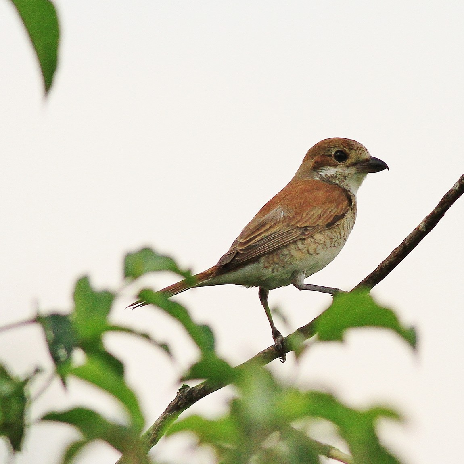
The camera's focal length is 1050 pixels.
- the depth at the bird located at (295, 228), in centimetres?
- The range from the camera to the bird located at (295, 228) is 55.8 centimetres.
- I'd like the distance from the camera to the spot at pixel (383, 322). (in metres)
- The spot at pixel (383, 322) lies at roughly 0.265 metres from the camera.
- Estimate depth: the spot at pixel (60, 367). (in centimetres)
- In this image, the depth of the spot at pixel (60, 367) is roughly 26.3 centimetres.
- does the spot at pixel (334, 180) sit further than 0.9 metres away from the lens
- No.
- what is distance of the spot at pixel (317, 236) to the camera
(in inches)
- From the viewpoint of this photo, the spot at pixel (317, 236) is 22.1 inches away.
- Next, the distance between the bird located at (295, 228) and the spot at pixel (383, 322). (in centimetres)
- Between the bird located at (295, 228) and the spot at pixel (383, 322), the distance is 29.5 centimetres.
